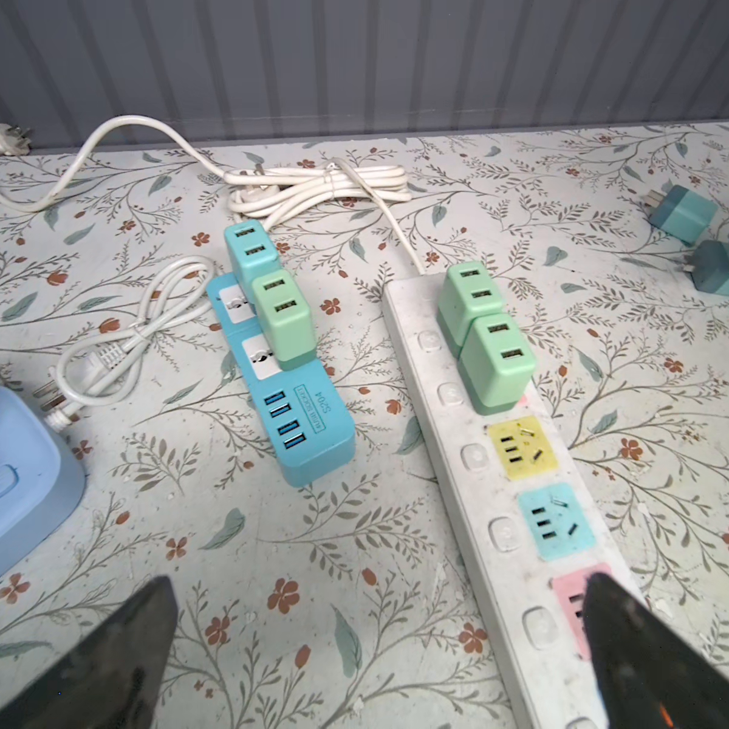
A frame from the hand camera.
Looking down the gripper's axis, how far ahead of the tips is the white power strip at pixel (489, 443)? No need to be exact.
=> 6 inches.
How far to the side of the end effector does the blue power strip at pixel (284, 378) lie? No need to be exact.
=> 2 inches left.
Along the tool's pointing axis, how far past the tip is the blue power strip at pixel (284, 378)? No need to be exact.
=> 7 inches.
